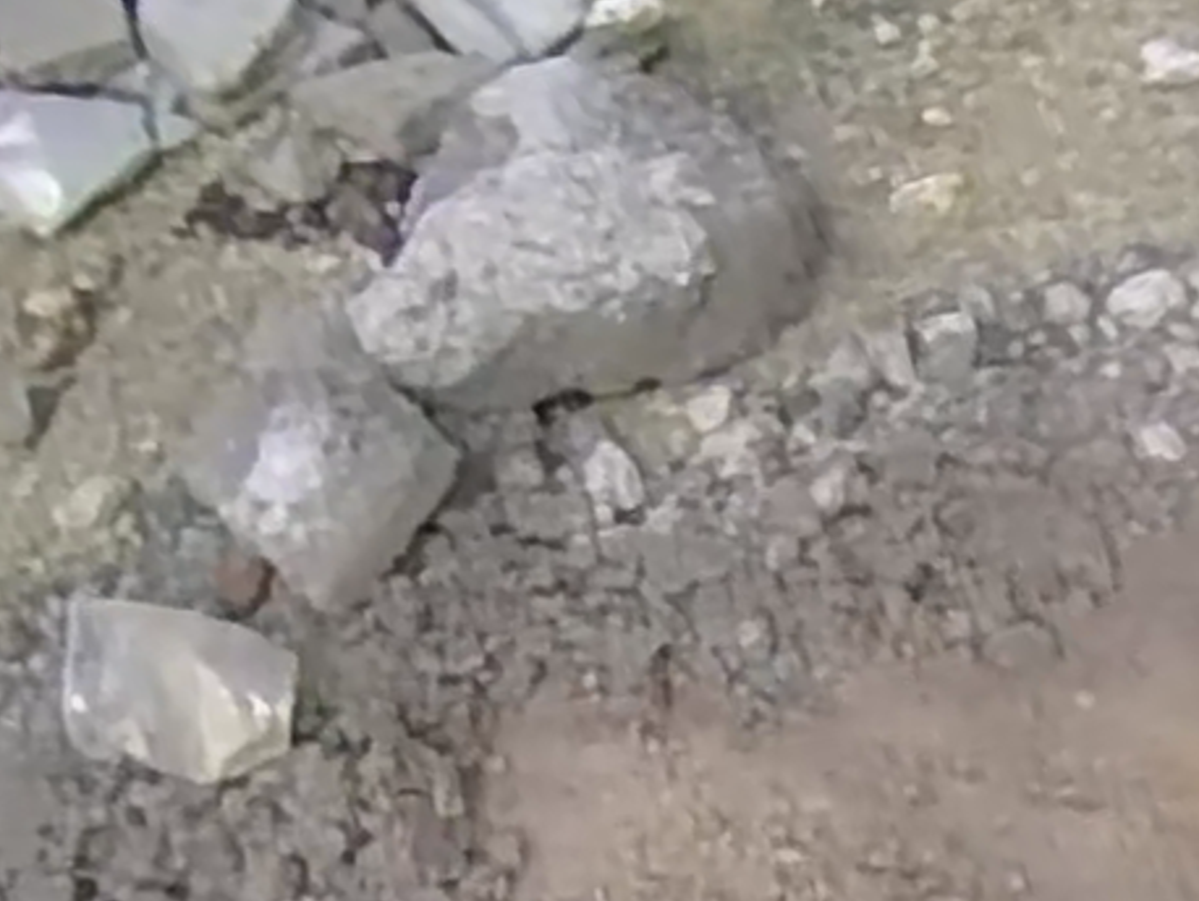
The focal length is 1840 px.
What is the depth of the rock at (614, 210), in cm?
89.2
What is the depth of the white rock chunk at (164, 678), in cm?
74.4
